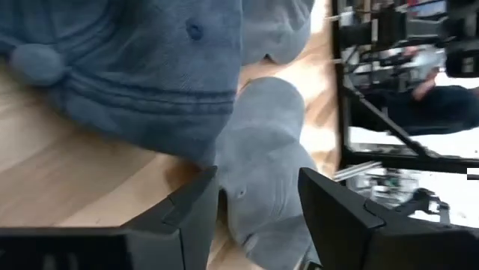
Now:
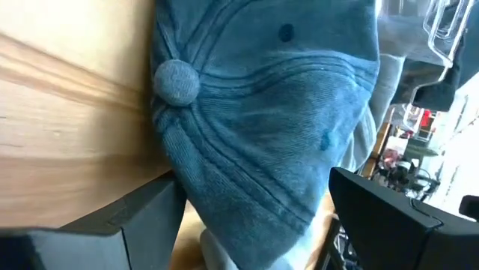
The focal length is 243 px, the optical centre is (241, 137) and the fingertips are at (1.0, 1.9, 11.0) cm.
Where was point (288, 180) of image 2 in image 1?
[178, 84]
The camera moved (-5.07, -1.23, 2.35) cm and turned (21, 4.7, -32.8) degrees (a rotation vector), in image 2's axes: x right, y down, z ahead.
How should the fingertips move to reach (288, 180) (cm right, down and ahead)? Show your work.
In image 1: (178, 84)
Lens distortion: small
With the camera's turn undone = (178, 84) rotated by (-21, -4.7, 32.8) degrees = (174, 138)
Parallax in x = 174 - 288 = -114 px
Pixels from centre = 174 - 241 = -67 px
Depth = (focal length × move right - pixels from centre × move ahead) / parallax = (243 × (-5.07) - (-67) × 2.35) / (-114) = (-1232.01 - (-157.45)) / (-114) = -1074.56 / (-114) = 9.4 cm
Right of the camera = (x - centre x) × depth / focal length = (288 - 241) × 9.4 / 243 = 1.8 cm
Down from the camera = (y - centre y) × depth / focal length = (180 - 137) × 9.4 / 243 = 1.7 cm
From the fingertips = (right, down, depth) - fingertips = (1.8, 1.7, 9.4) - (1.0, 1.9, 11.0) = (0.8, -0.2, -1.6) cm
Between the fingers? yes
